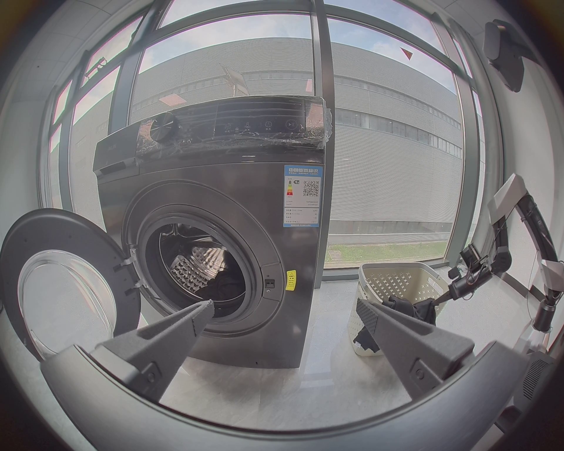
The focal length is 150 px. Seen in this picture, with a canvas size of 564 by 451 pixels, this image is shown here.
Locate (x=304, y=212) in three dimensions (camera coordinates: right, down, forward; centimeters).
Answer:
(4.2, -2.3, 27.4)

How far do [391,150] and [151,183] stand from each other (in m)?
1.218

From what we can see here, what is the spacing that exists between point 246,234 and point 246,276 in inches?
3.91

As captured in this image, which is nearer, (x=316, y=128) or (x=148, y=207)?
(x=316, y=128)

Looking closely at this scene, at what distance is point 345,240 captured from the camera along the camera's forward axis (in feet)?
3.320

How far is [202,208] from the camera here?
0.909ft

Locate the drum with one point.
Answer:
[200, 269]

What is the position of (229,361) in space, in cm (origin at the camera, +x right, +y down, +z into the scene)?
(-19.8, 52.7, 44.8)

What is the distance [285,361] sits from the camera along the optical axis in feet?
1.450

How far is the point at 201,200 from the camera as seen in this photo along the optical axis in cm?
27.1

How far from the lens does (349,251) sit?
1.037m

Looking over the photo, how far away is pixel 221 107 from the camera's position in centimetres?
21.6

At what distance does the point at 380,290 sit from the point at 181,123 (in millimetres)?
940

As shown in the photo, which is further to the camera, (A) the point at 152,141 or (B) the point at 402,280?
(B) the point at 402,280

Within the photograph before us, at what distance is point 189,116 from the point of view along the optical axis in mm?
217

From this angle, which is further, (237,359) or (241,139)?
(237,359)

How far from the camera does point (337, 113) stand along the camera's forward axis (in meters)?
0.746

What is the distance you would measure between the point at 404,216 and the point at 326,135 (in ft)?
3.692
